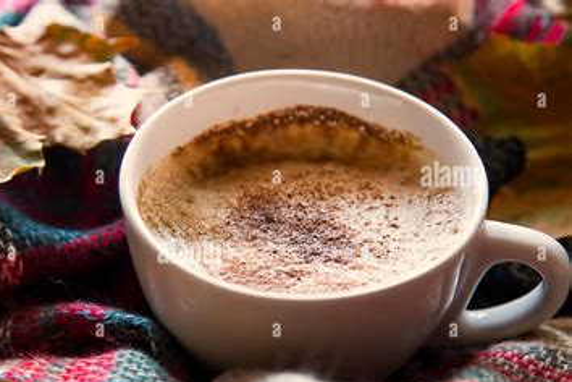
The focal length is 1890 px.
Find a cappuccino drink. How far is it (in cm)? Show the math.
Location: (302, 203)
Edge pixels: (138, 199), (464, 209)
Span in pixels = sqrt((464 - 138)^2 + (209 - 199)^2) = 326 px
Actual span ≈ 9.1 cm
Depth = focal length * actual span / span in pixels = 1890 * 9.1 / 326 = 52.8 cm
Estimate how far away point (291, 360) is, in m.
0.481
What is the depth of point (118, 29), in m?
0.597
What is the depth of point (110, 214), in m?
0.560
